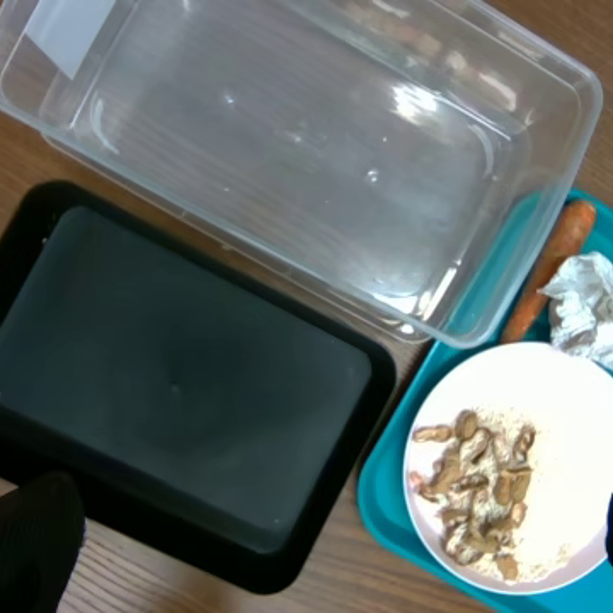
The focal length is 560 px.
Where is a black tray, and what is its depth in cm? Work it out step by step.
Location: (131, 372)
Edges: (89, 516), (220, 265)
Apparent size = √((220 - 89)² + (516 - 265)²) = 283 px
Physical size ≈ 19.4 cm
Depth = focal length · physical size / apparent size = 560 · 19.4 / 283 = 38.4 cm
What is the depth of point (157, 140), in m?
0.39
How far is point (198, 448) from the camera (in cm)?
39.3
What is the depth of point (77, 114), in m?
0.38
